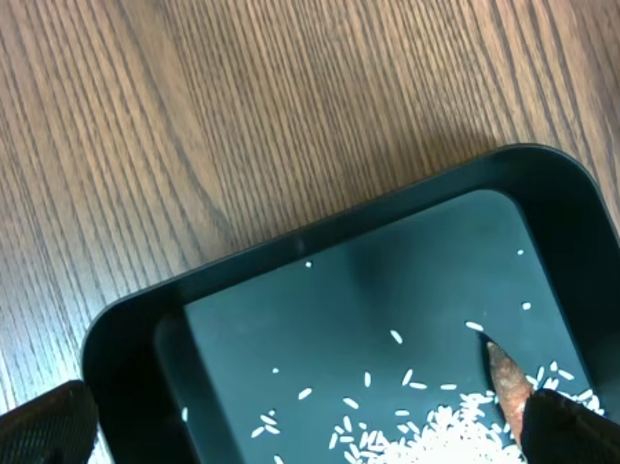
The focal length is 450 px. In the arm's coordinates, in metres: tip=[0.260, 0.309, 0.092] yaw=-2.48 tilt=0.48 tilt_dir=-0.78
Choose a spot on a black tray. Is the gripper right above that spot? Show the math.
Black tray: pixel (520, 198)
Going straight down, the gripper lands at: (323, 332)
Offset right in the image ≈ 0.078 m
Offset up in the image ≈ 0.057 m
Image right, in the arm's axes = (cos(yaw), sin(yaw)) = (cos(-2.48), sin(-2.48)) = (-0.789, -0.614)
Image up, in the arm's axes = (-sin(yaw), cos(yaw)) = (0.614, -0.789)
Move = offset right * image right + offset up * image up = 0.078 * (-0.789, -0.614) + 0.057 * (0.614, -0.789) = (-0.027, -0.093) m
Target = tip + move = (0.260, 0.309) + (-0.027, -0.093) = (0.233, 0.216) m
Length of the move = sqrt((-0.027)^2 + (-0.093)^2) = 0.097 m
Lined up (within 0.02 m)? 0.097 >= 0.02, so no
